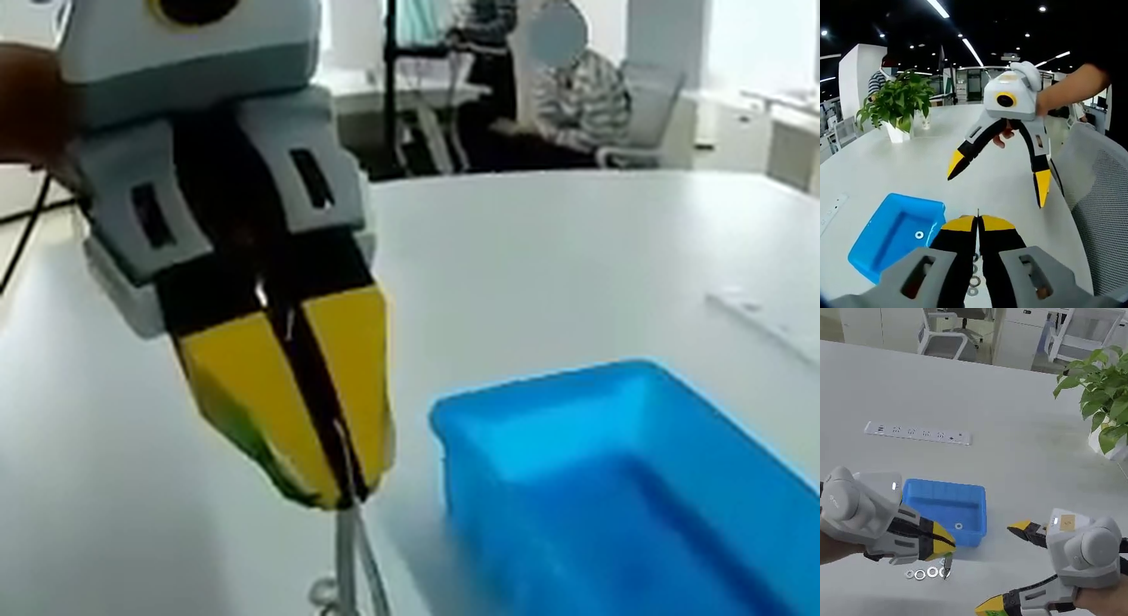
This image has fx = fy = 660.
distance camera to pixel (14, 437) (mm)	349
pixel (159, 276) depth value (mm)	152
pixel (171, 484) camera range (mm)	305
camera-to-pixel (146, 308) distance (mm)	152
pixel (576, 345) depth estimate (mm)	437
